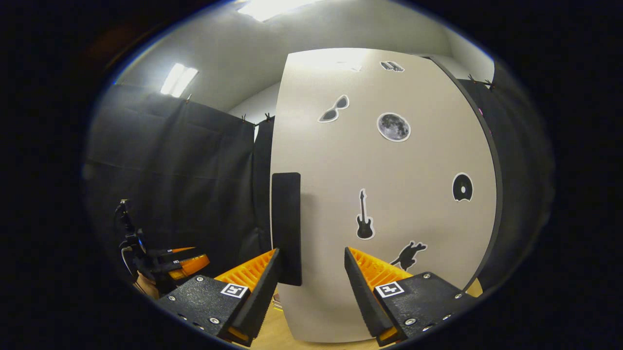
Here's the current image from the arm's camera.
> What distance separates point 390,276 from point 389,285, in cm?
Close to 1.9 centimeters.
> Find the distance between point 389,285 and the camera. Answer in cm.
I'd estimate 6.3 centimeters.
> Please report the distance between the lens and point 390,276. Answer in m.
About 0.079 meters.
